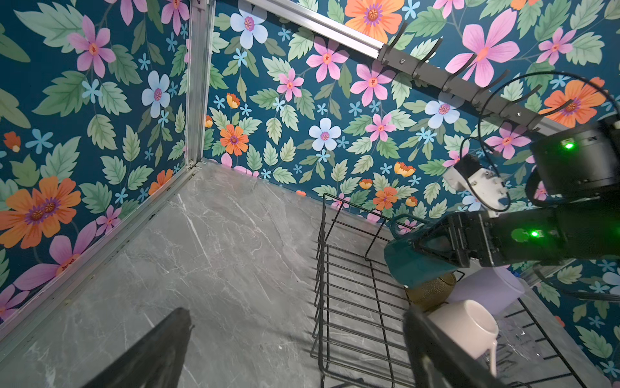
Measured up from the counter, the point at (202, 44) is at 0.270 meters.
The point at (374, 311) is 0.000 meters above the counter.
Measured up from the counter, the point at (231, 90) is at 0.193 meters.
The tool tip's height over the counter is 0.278 meters.
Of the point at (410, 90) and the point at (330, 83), the point at (330, 83) is lower.
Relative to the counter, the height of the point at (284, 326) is 0.000 meters.
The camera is 0.369 meters above the counter.
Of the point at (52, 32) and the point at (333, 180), the point at (52, 32) is higher.
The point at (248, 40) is 0.312 meters above the counter.
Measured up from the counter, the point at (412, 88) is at 0.353 meters.
